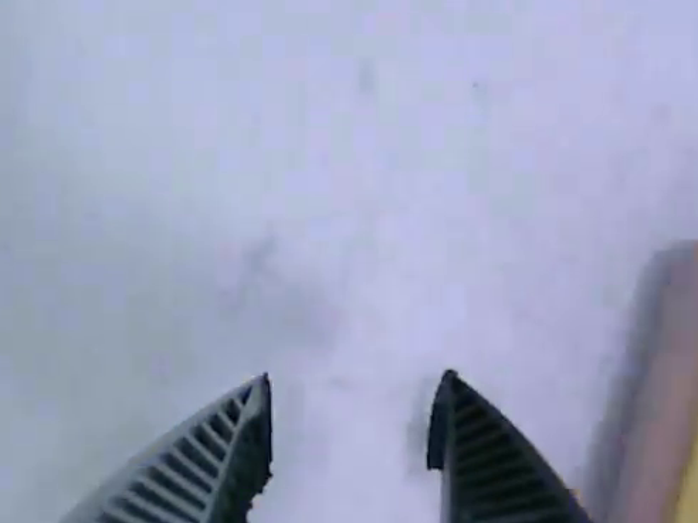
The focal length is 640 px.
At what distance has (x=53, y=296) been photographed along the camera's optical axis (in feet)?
0.48

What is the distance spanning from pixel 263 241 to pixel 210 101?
36 mm

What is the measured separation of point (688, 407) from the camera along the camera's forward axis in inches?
6.10

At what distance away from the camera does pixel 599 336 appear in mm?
155

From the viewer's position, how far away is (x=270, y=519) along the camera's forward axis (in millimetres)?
146

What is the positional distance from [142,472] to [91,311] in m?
0.06

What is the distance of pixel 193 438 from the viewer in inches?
4.04

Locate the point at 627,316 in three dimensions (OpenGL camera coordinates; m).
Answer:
(0.066, -0.013, -0.156)

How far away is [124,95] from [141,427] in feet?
0.26

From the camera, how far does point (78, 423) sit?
144mm

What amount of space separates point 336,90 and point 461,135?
32mm

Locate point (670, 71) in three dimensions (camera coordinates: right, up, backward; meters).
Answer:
(0.077, 0.046, -0.162)

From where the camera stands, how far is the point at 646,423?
0.506 feet

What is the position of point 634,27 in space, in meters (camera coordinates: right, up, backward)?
(0.069, 0.056, -0.163)

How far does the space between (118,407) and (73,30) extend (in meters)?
0.09

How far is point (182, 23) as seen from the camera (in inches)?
6.04

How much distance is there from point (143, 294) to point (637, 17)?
0.447 feet

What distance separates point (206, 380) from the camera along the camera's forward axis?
0.483 feet
